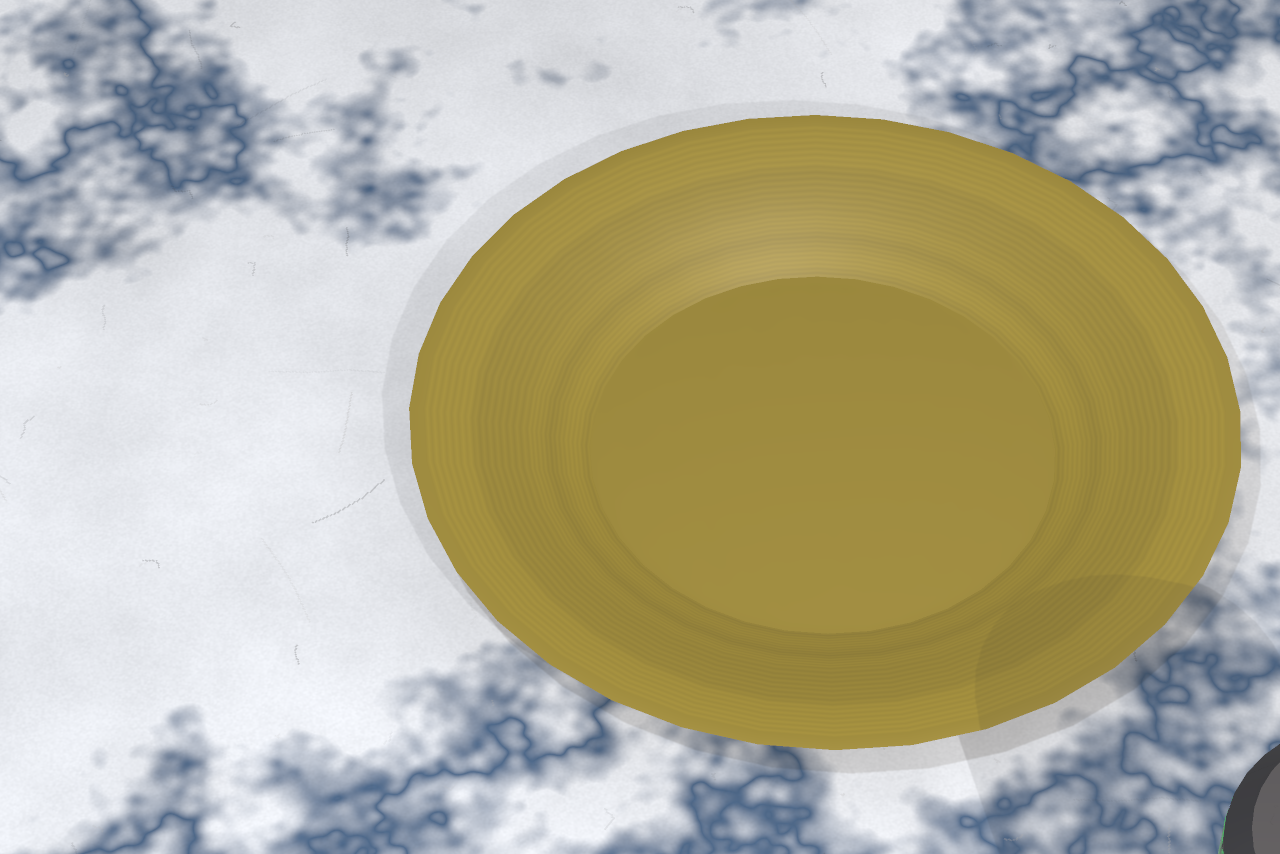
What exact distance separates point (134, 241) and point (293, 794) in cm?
15.9

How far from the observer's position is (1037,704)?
0.75 meters

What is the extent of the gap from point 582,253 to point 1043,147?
0.12m

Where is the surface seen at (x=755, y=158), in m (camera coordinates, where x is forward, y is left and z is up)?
(0.853, -0.026, 0.061)

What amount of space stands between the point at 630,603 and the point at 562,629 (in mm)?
18

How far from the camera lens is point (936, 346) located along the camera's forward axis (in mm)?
830

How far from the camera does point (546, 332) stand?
82.4 cm

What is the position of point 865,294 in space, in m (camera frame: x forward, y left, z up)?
(0.840, -0.050, 0.030)

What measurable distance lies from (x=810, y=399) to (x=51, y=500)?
0.17m

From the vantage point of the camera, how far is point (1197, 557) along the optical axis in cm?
77.6

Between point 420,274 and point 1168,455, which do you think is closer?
point 1168,455

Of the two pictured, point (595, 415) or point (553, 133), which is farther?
point (553, 133)

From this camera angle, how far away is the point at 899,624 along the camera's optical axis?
781 mm

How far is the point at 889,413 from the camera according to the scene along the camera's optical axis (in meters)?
0.82

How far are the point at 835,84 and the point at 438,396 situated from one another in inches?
5.62

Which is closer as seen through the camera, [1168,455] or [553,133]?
[1168,455]

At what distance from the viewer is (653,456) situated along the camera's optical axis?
81.0 cm

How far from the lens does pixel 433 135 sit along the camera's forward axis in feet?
2.88

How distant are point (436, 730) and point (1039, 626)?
0.12 meters

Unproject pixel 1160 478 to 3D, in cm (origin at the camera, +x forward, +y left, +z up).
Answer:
(79.5, -11.0, -1.1)

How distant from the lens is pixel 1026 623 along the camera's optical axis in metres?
0.77
